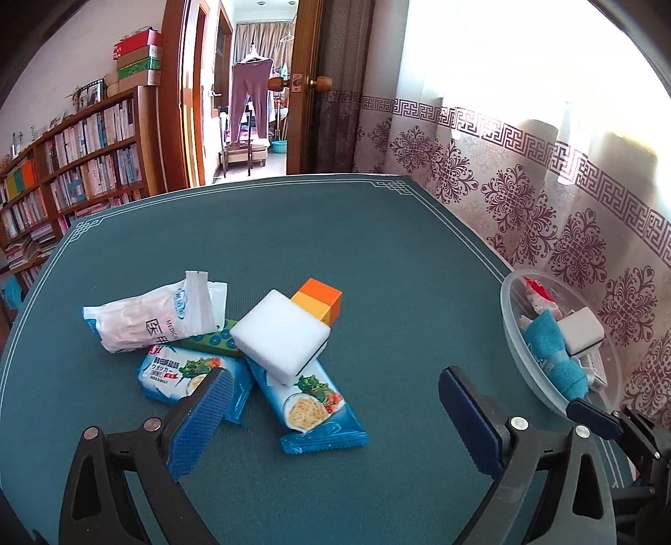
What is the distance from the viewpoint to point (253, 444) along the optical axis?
14.8cm

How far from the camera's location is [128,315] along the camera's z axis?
14.9cm

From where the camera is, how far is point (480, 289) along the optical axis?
0.288 metres

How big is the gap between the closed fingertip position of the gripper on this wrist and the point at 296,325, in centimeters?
4.4

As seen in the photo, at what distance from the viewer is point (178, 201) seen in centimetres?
37.2

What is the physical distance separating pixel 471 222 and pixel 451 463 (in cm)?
45.6

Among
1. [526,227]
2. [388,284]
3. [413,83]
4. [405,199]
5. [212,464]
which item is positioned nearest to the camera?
[212,464]

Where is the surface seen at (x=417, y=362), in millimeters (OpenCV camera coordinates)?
(69, 58, 210)

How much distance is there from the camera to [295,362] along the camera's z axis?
0.484 feet

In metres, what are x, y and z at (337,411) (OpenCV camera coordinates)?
(0.000, 0.076, 0.156)

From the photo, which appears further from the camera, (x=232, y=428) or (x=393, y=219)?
(x=393, y=219)

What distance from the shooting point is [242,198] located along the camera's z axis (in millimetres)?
388

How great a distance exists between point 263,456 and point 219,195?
15.99 inches

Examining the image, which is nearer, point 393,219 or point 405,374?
point 405,374

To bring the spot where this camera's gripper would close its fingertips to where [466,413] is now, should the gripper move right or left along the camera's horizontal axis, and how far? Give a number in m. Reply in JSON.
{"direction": "right", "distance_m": 0.049}

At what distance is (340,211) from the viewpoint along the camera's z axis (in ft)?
1.245

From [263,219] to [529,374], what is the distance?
365mm

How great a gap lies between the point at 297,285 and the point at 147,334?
0.153 meters

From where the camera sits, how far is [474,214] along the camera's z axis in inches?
17.68

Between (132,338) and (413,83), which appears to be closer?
(132,338)

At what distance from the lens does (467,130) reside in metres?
0.355

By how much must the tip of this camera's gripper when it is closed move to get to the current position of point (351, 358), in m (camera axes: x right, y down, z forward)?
(0.011, 0.017, 0.076)

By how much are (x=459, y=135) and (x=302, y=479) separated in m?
0.539

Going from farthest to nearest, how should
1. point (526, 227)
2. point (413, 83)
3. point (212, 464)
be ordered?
1. point (413, 83)
2. point (526, 227)
3. point (212, 464)

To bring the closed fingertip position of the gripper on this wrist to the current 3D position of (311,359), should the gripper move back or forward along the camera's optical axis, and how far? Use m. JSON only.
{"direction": "forward", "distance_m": 0.034}

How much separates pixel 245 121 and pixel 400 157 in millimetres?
2460

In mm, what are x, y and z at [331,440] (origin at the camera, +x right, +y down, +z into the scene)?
(-4, 93, 147)
